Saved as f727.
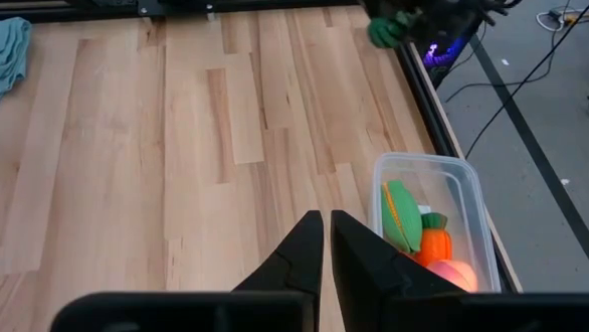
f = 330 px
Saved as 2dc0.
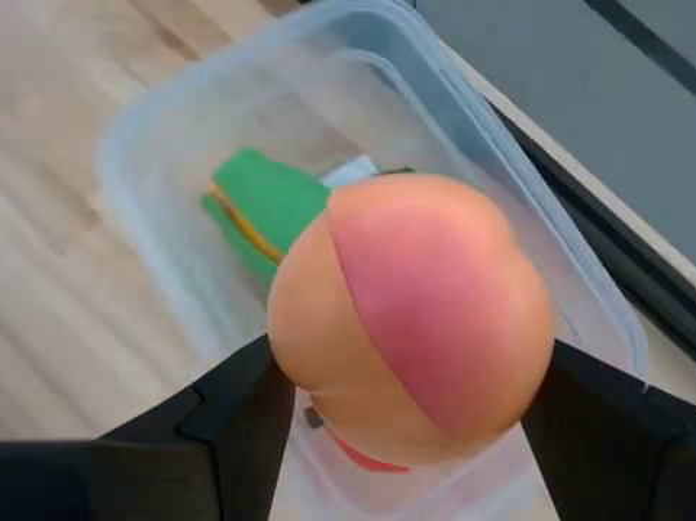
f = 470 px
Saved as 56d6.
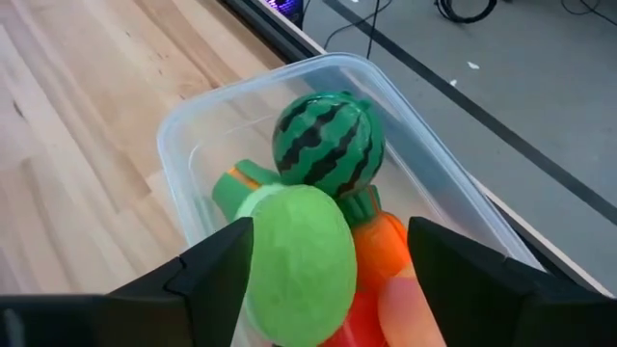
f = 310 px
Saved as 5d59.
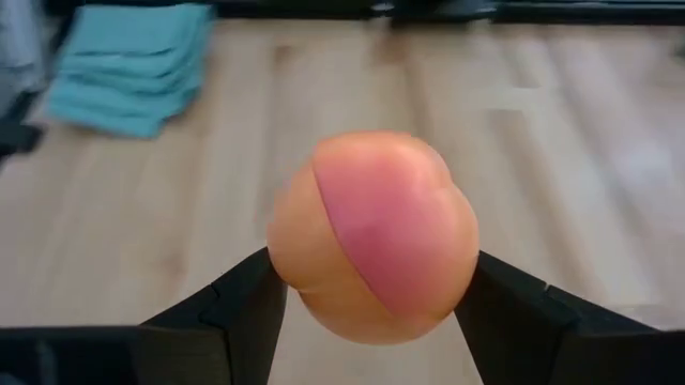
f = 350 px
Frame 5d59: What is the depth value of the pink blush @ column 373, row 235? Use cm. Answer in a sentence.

The estimated depth of the pink blush @ column 373, row 235 from the camera is 7.6 centimetres.

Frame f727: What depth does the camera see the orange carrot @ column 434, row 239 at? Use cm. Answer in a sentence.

From the lens, the orange carrot @ column 434, row 239 is about 38.3 centimetres away.

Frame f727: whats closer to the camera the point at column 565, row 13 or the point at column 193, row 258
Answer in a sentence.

In the depth comparison of the point at column 565, row 13 and the point at column 193, row 258, the closer one is the point at column 193, row 258.

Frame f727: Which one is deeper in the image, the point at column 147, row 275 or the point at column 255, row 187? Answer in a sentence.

From the camera's viewpoint, the farther of the point at column 255, row 187 and the point at column 147, row 275 is the point at column 255, row 187.

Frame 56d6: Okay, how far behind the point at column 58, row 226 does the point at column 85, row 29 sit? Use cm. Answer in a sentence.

The offset in depth of the point at column 85, row 29 relative to the point at column 58, row 226 is 9.0 centimetres.

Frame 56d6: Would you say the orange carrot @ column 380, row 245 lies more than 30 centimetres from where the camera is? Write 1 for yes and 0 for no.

0

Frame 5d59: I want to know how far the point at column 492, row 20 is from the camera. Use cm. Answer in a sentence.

The camera sees the point at column 492, row 20 at a depth of 38.9 centimetres.

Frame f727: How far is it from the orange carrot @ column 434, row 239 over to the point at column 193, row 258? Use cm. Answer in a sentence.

The orange carrot @ column 434, row 239 and the point at column 193, row 258 are 29.0 centimetres apart.

